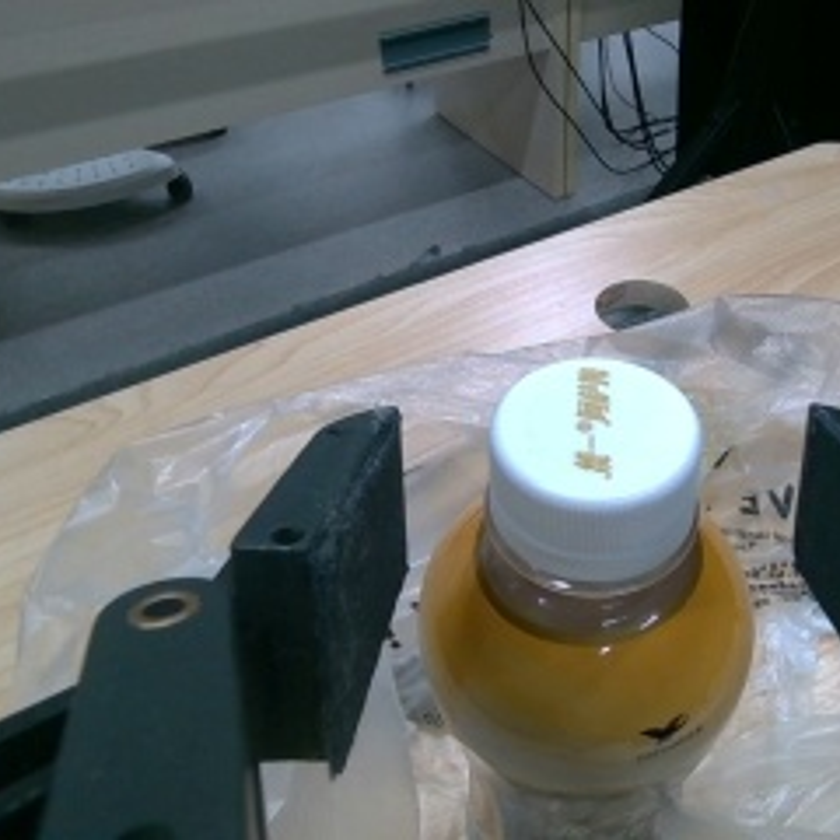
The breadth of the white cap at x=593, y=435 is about 27 mm.
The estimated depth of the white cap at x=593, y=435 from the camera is 102 mm.
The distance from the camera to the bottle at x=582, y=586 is 105 mm.
